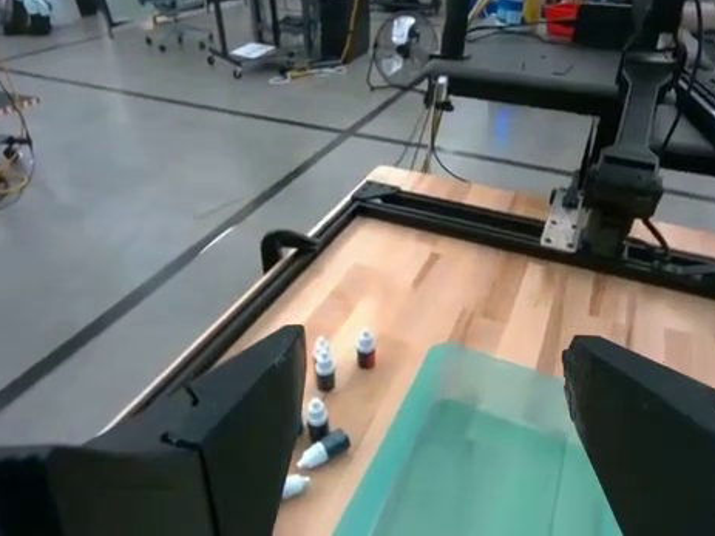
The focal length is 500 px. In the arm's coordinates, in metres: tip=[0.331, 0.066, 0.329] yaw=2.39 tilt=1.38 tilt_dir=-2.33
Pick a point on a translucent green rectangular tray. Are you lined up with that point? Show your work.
Translucent green rectangular tray: pixel (481, 471)
Where the gripper would land if lowered straight down: below the image
Gap right in the image ≈ 0.078 m
Gap up in the image ≈ 0.199 m
Image right, in the arm's axes = (cos(yaw), sin(yaw)) = (cos(2.39), sin(2.39)) = (-0.731, 0.683)
Image up, in the arm's axes = (-sin(yaw), cos(yaw)) = (-0.683, -0.731)
Move = gap right × image right + gap up × image up = 0.078 × (-0.731, 0.683) + 0.199 × (-0.683, -0.731) = (-0.193, -0.092) m
Target = tip + move = (0.331, 0.066) + (-0.193, -0.092) = (0.138, -0.026) m
Distance to move = √((-0.193)² + (-0.092)²) = 0.214 m
Lined up (within 0.02 m)? 0.214 ≥ 0.02, so no
